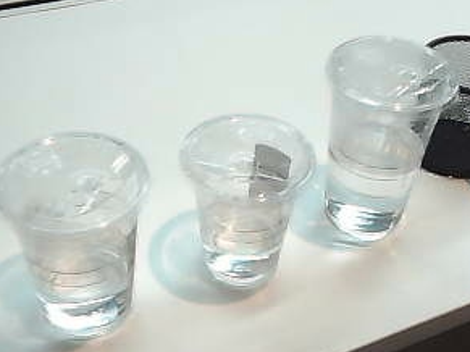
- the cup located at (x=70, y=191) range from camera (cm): 45.6
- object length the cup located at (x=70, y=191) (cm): 13.8
